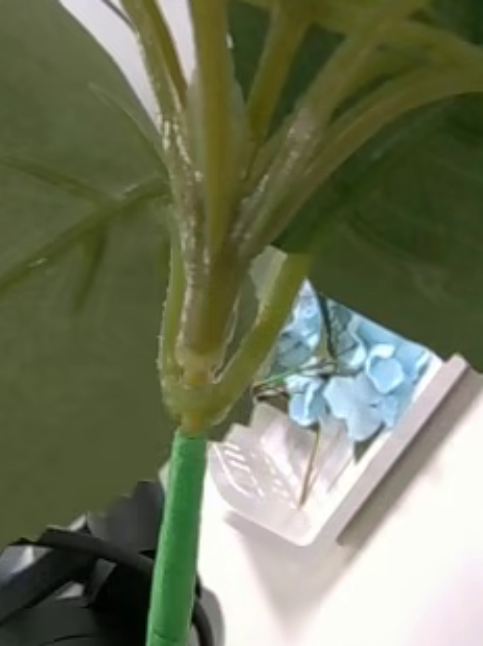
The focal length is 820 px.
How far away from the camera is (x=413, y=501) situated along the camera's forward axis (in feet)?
2.325

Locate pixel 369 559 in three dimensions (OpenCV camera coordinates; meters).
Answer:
(0.110, 0.205, 0.714)

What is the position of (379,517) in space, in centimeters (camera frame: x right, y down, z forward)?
(12.2, 17.3, 73.5)

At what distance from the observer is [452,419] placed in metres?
0.722

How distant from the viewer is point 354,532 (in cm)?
75.2

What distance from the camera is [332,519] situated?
72.7 centimetres

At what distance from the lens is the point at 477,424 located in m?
0.694

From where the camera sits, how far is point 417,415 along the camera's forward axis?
2.345 feet

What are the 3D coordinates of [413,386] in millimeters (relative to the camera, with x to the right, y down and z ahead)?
(146, 56, 724)

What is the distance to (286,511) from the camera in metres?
0.798

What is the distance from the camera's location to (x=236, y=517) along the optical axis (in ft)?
2.415

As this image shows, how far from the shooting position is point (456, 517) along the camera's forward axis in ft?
2.157
